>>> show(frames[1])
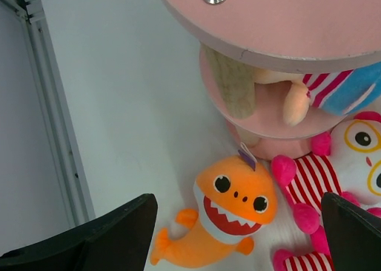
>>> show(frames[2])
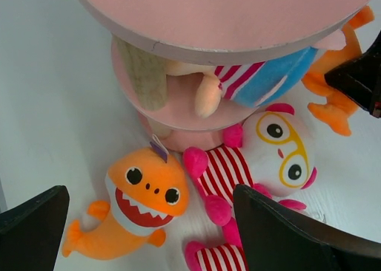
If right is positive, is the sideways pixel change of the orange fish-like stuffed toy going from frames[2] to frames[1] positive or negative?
positive
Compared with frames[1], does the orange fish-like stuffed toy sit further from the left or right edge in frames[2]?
right
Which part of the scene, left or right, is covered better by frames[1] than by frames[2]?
left
